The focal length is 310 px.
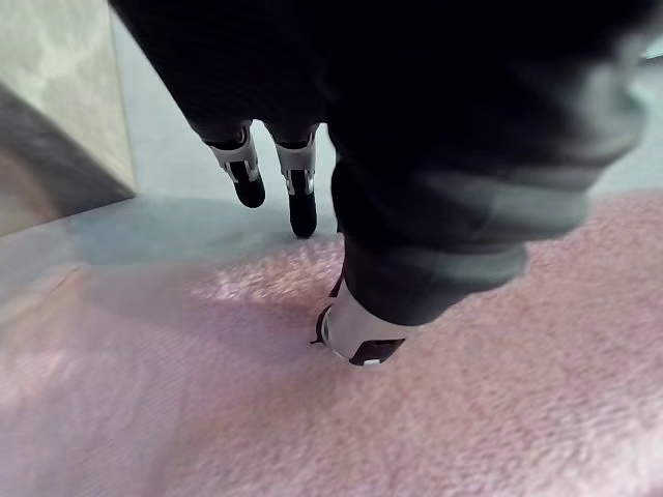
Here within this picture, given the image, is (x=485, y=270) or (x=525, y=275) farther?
(x=525, y=275)

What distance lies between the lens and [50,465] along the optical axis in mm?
128

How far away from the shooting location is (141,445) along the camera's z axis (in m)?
0.132

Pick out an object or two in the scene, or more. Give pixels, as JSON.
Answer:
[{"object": "pink towel", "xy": [496, 414]}]

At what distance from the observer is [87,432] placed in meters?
0.135

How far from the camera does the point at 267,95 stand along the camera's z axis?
0.080 m

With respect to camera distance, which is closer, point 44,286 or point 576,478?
point 576,478

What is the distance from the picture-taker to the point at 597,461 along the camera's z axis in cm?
10.9

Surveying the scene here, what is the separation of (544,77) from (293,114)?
0.062m

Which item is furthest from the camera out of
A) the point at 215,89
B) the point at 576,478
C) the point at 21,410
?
the point at 21,410

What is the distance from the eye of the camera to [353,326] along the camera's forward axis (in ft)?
0.294

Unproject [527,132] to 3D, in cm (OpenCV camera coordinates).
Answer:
(2.7, -1.8, 4.5)

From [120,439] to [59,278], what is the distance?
9.3 cm

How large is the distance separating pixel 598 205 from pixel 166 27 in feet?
0.628

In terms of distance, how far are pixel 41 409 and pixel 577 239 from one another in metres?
0.257

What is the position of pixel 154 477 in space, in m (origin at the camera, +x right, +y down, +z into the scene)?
(-0.074, 0.087, 0.127)

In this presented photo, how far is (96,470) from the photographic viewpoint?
12.7 centimetres

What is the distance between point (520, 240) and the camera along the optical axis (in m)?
0.064
